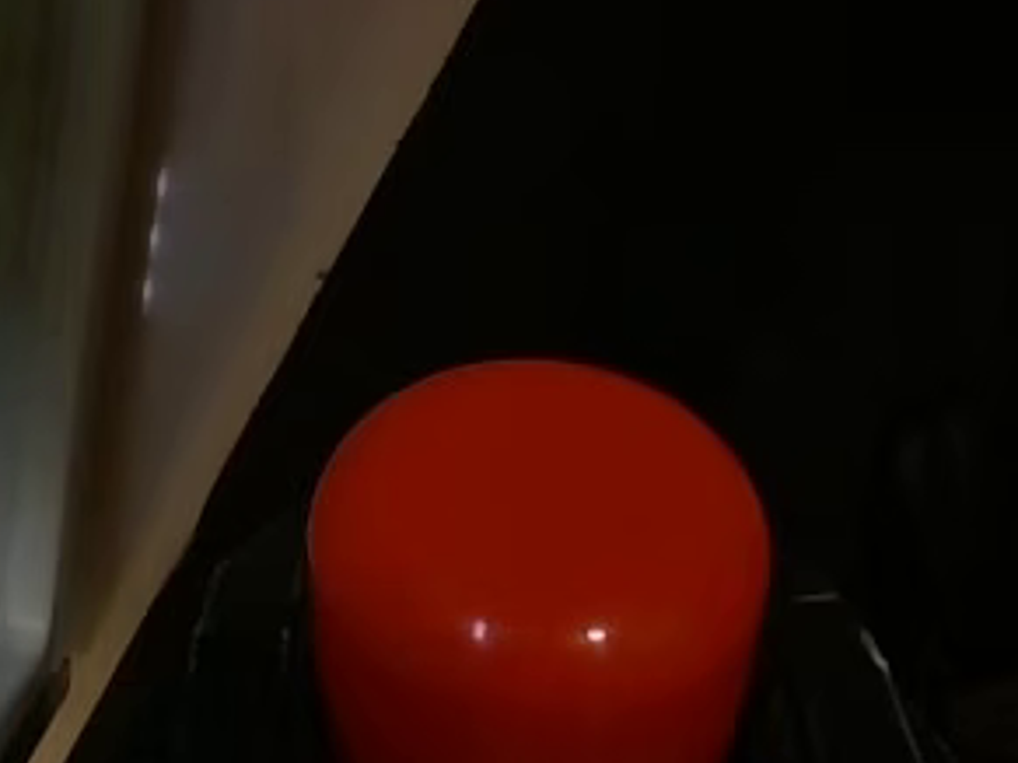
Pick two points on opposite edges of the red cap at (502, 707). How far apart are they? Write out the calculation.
Actual span ≈ 2.2 cm
Edge pixels: (318, 669), (722, 754)
Span in pixels = √((722 - 318)² + (754 - 669)²) = 413 px
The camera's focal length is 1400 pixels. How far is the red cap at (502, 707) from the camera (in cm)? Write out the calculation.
Distance from the camera = focal length · actual span / span in pixels = 1400 · 2.2 / 413 = 7.5 cm
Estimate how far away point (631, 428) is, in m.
0.08
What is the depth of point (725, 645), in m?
0.07
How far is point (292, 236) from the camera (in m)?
0.60
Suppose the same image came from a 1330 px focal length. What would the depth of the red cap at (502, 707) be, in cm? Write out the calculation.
Distance from the camera = focal length · actual span / span in pixels = 1330 · 2.2 / 413 = 7.1 cm
